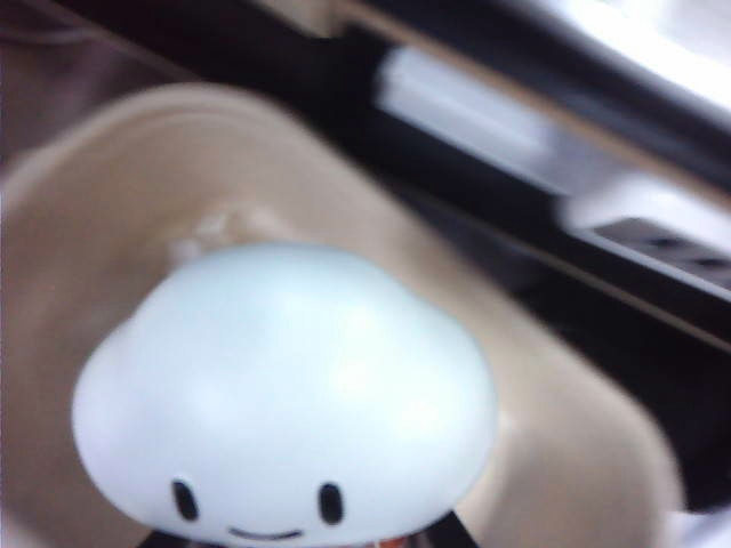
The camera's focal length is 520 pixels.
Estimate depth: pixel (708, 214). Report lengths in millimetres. 93 millimetres
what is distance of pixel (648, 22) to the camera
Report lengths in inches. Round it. 3 inches
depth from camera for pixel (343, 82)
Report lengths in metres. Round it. 0.14 metres
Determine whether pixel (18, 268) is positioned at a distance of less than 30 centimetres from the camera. Yes
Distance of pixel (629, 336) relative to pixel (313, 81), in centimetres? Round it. 13 centimetres
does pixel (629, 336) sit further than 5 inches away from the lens Yes
